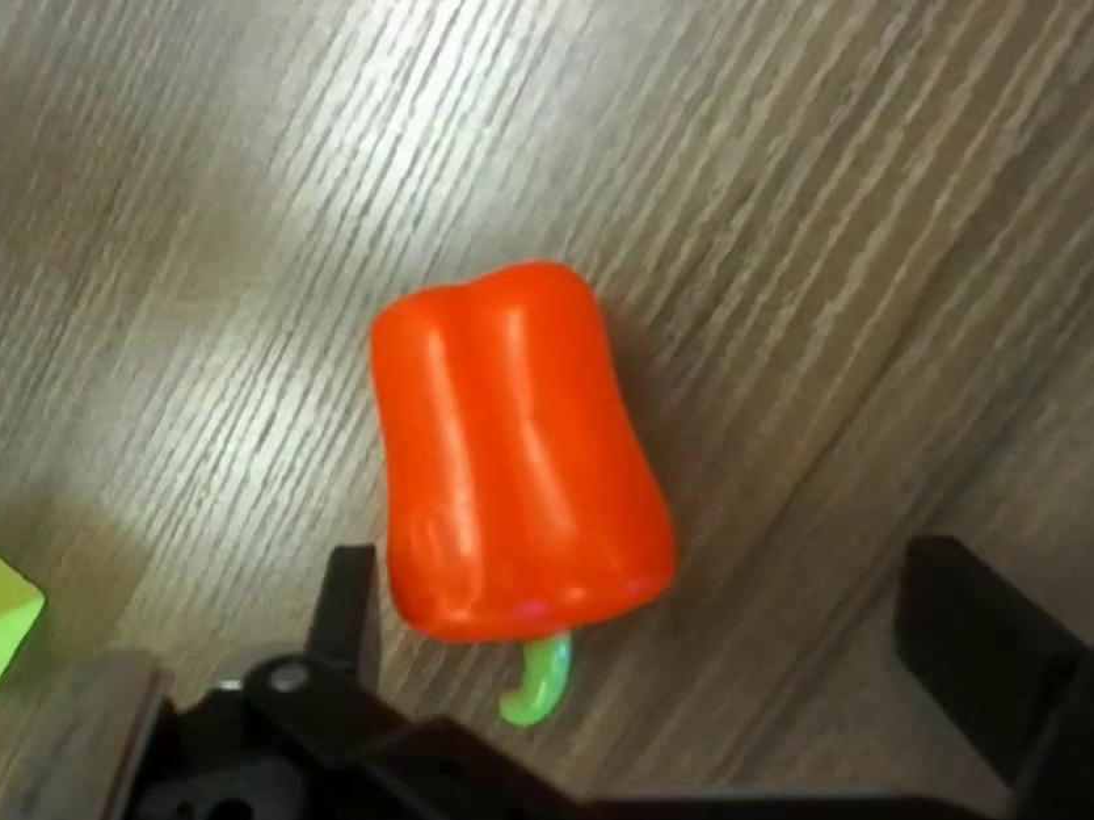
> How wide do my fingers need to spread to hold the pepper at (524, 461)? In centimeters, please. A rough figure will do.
4
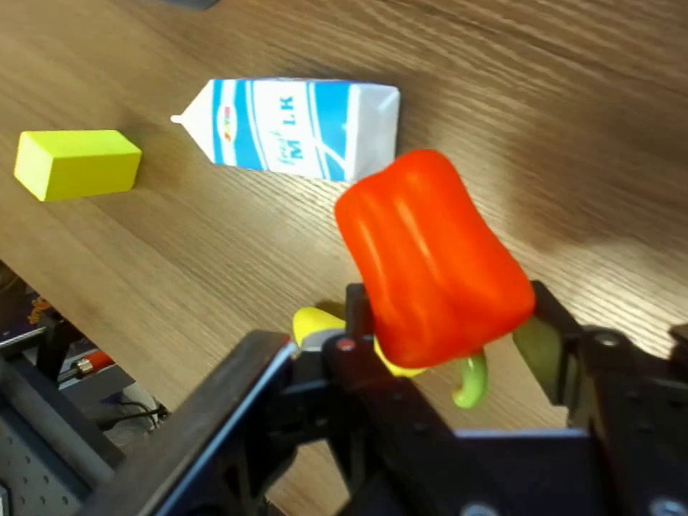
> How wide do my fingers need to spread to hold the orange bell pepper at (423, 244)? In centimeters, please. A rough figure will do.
4
